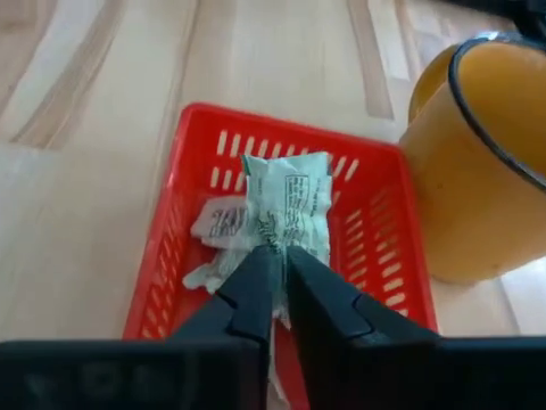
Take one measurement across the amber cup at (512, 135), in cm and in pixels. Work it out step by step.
Physical size ≈ 11.1 cm
Edges: (489, 37), (540, 256)
Apparent size = √((540 - 489)² + (256 - 37)²) = 225 px
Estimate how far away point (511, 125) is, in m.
0.214
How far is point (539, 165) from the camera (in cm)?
21.3
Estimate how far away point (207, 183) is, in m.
0.207
